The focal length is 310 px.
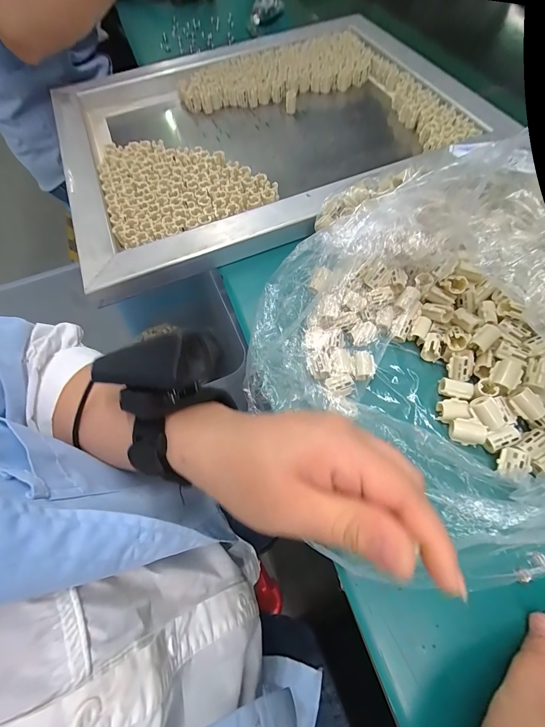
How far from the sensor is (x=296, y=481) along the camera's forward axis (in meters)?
0.14

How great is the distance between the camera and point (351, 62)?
45.1 cm

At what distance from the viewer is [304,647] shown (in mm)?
372

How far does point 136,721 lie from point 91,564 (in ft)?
0.23

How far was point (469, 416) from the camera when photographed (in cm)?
23.3

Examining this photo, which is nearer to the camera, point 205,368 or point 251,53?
point 205,368

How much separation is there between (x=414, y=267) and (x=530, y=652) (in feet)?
0.86

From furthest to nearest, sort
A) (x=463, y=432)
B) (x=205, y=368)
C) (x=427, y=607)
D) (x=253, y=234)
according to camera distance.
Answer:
1. (x=253, y=234)
2. (x=463, y=432)
3. (x=427, y=607)
4. (x=205, y=368)

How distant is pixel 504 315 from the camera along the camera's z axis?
250 millimetres

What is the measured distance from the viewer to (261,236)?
1.028 feet

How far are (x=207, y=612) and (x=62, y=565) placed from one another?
0.13m

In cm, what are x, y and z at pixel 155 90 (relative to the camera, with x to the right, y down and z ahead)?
(-17.6, -40.9, 47.2)

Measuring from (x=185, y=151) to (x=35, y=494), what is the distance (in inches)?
15.10

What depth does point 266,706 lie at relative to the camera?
213 mm

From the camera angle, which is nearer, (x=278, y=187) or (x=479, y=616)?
(x=479, y=616)

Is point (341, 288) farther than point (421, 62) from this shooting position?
No

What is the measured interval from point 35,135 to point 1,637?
0.83 metres

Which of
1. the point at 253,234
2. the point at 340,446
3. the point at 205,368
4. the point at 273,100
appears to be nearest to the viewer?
the point at 340,446

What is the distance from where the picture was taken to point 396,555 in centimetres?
11.8

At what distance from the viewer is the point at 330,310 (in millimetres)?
259

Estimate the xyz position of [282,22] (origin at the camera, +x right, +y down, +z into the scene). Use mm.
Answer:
(19, -638, 589)

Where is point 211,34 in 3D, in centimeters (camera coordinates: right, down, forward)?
(-11.0, -59.1, 56.6)

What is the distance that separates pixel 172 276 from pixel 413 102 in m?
0.38
